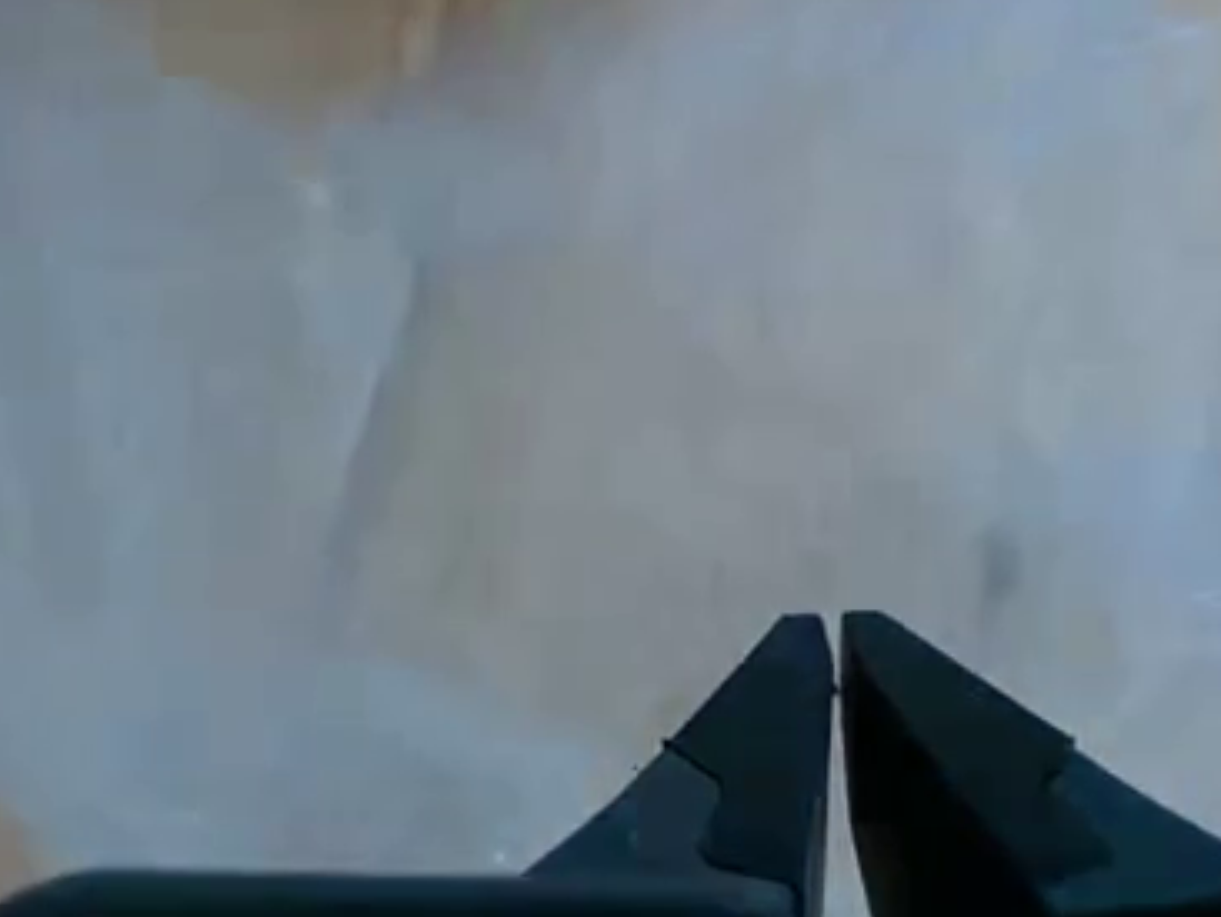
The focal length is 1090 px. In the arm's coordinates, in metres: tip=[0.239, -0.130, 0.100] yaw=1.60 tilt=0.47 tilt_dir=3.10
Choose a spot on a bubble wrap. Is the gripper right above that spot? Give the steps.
Bubble wrap: at (725, 585)
Where the gripper would land: (738, 645)
Gap right in the image ~ -0.002 m
Gap up in the image ~ 0.012 m
Image right, in the arm's axes = (cos(yaw), sin(yaw)) = (cos(1.60), sin(1.60)) = (-0.029, 1.000)
Image up, in the arm's axes = (-sin(yaw), cos(yaw)) = (-1.000, -0.029)
Move = gap right * image right + gap up * image up = -0.002 * (-0.029, 1.000) + 0.012 * (-1.000, -0.029) = (-0.012, -0.002) m
Goal = tip + move = (0.239, -0.130) + (-0.012, -0.002) = (0.227, -0.132) m
Distance to move = sqrt((-0.012)**2 + (-0.002)**2) = 0.012 m
Lined up (within 0.02 m)? 0.012 < 0.02, so yes
